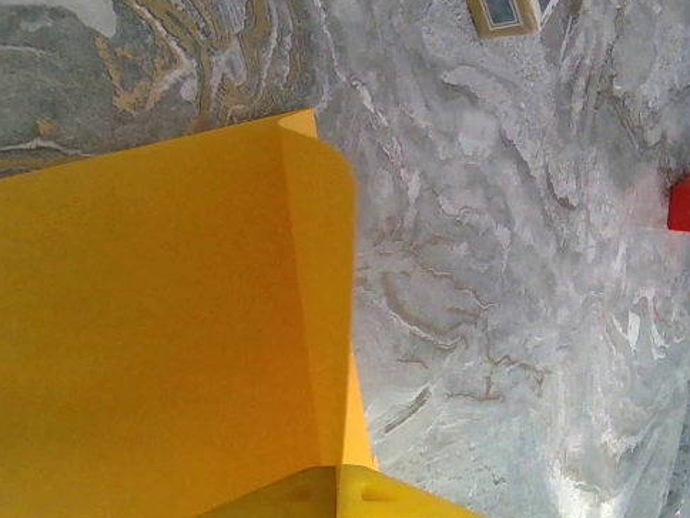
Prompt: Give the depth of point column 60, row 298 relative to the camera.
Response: 9.2 centimetres

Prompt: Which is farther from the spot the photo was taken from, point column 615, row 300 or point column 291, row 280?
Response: point column 615, row 300

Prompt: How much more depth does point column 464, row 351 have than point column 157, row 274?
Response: 9.8 centimetres

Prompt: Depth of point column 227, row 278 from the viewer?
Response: 11.4 centimetres

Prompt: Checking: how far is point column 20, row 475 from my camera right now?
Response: 9.2 centimetres

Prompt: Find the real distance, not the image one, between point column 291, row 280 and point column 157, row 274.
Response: 3.2 centimetres

